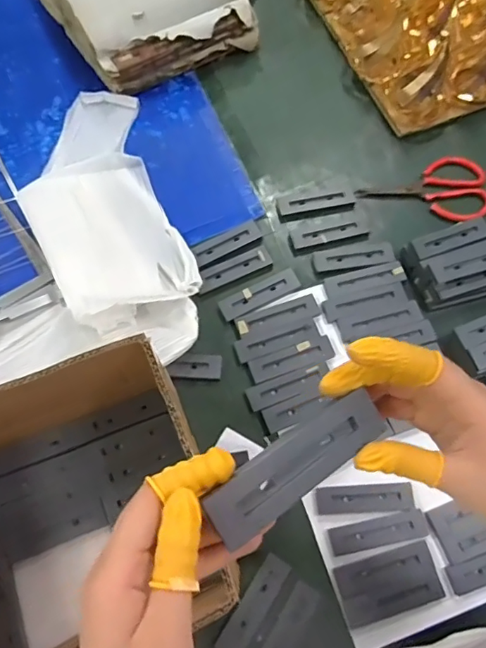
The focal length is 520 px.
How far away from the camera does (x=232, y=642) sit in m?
0.544

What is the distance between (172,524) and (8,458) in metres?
0.424

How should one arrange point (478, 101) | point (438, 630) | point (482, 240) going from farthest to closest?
point (478, 101), point (482, 240), point (438, 630)

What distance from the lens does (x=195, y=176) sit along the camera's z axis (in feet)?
2.463

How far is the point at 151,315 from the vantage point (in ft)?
2.219

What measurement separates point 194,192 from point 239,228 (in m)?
0.090

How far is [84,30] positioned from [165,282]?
394 mm

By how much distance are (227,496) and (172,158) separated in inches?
23.75

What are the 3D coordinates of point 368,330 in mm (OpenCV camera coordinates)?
(162, 8, 666)

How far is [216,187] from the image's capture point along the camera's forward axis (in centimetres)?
74.6

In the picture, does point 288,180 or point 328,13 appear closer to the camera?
point 288,180

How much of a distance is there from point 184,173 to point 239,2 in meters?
0.273

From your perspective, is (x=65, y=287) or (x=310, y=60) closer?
(x=65, y=287)

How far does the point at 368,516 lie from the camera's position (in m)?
0.590

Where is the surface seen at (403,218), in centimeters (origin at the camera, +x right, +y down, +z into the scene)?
(22.3, -14.5, 71.2)

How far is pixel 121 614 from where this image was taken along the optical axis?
0.724 ft

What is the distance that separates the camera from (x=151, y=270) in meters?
0.662

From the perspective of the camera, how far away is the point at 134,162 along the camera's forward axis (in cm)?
73.4

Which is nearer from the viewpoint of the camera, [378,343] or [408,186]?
[378,343]

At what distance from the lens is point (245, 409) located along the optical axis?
632mm

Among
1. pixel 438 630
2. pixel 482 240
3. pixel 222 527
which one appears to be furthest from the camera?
pixel 482 240

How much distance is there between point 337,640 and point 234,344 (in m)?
0.346

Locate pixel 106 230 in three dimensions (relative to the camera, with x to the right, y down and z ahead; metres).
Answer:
(-0.175, -0.119, 0.661)
